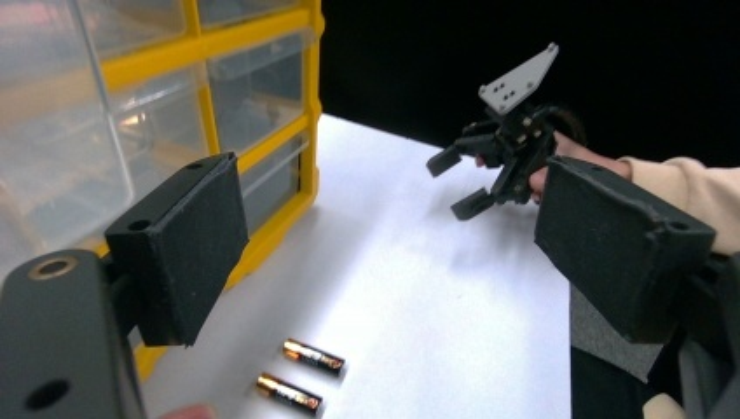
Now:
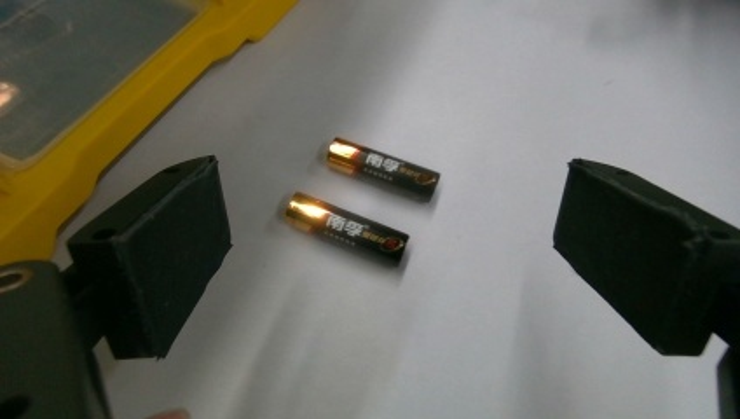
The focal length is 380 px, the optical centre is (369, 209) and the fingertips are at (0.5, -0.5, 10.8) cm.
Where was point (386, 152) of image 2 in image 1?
[315, 347]
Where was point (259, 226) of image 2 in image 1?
[240, 392]
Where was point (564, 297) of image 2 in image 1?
out of view
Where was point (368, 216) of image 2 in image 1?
[302, 386]
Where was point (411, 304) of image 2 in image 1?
out of view
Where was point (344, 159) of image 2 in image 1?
[292, 351]
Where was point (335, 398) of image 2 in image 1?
out of view
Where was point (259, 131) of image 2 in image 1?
[246, 333]
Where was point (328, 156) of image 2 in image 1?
[283, 349]
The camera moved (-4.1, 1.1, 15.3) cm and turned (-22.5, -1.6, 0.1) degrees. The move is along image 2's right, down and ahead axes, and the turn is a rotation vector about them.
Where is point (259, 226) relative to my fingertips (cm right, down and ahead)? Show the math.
Same point in image 1: (240, 392)
Lens distortion: small
Corrected for the turn = (240, 392) rotated by (22.5, 1.6, -0.1) degrees = (264, 230)
Shift in x = 264 - 259 = 5 px, too small to triangulate
Estimated depth ≈ 15.6 cm
Right of the camera = (x - centre x) × depth / focal length = (259 - 369) × 15.6 / 380 = -4.5 cm
Down from the camera = (y - centre y) × depth / focal length = (226 - 209) × 15.6 / 380 = 0.7 cm
Offset = (right, down, depth) - fingertips = (-4.5, 0.7, 15.6) - (0.5, -0.5, 10.8) = (-5.0, 1.2, 4.8) cm
If I closed now, would that point be between the fingertips? no
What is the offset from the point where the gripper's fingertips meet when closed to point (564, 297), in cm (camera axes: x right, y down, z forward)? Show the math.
Same point in image 1: out of view, so can't triangulate
Estimated depth ≈ 15.3 cm
Right of the camera = (x - centre x) × depth / focal length = (564 - 369) × 15.3 / 380 = 7.9 cm
Down from the camera = (y - centre y) × depth / focal length = (297 - 209) × 15.3 / 380 = 3.5 cm
Offset = (right, down, depth) - fingertips = (7.9, 3.5, 15.3) - (0.5, -0.5, 10.8) = (7.4, 4.0, 4.5) cm
If I closed now, would that point be between the fingertips? no
